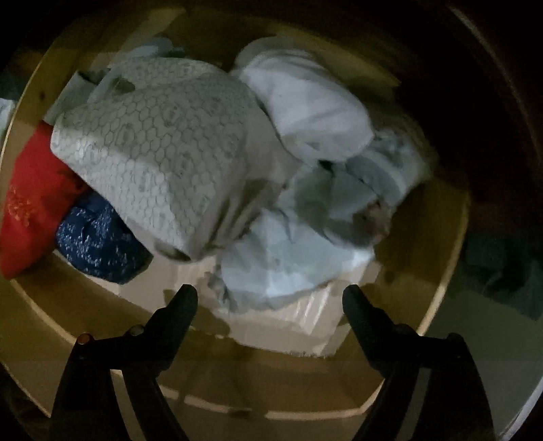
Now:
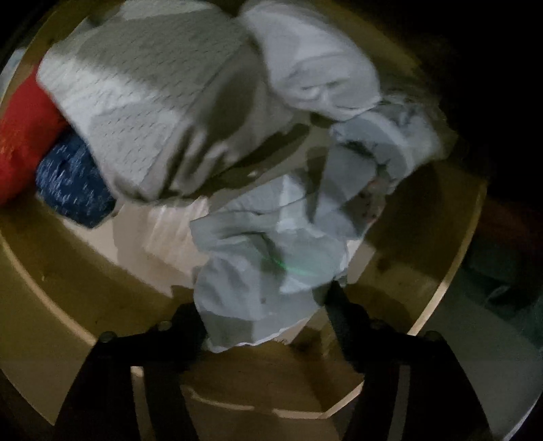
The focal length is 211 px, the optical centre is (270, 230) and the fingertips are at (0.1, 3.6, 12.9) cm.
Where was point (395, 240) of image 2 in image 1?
[397, 255]
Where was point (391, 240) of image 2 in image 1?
[394, 256]
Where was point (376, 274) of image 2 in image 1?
[385, 286]
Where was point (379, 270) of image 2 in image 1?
[386, 282]
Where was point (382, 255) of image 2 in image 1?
[387, 268]
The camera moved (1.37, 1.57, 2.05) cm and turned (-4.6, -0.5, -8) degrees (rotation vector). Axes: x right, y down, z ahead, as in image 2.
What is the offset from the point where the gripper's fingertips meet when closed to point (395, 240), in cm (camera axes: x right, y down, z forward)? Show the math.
Same point in image 1: (397, 255)
Lens distortion: too large to triangulate
Estimated depth ≈ 13.5 cm
Right of the camera ≈ 9.2 cm
Down from the camera ≈ 0.7 cm
From the fingertips = (right, down, depth) − fingertips = (9.2, 0.7, 13.5) − (0.1, 3.6, 12.9) = (9.1, -2.9, 0.6) cm
Would the fingertips close on that exact spot? no
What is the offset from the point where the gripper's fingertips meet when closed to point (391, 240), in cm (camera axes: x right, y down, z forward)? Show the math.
Same point in image 1: (394, 256)
Lens distortion: too large to triangulate
Estimated depth ≈ 13.9 cm
Right of the camera ≈ 9.1 cm
Down from the camera ≈ 0.8 cm
From the fingertips = (right, down, depth) − fingertips = (9.1, 0.8, 13.9) − (0.1, 3.6, 12.9) = (9.0, -2.8, 1.0) cm
Would the fingertips close on that exact spot? no
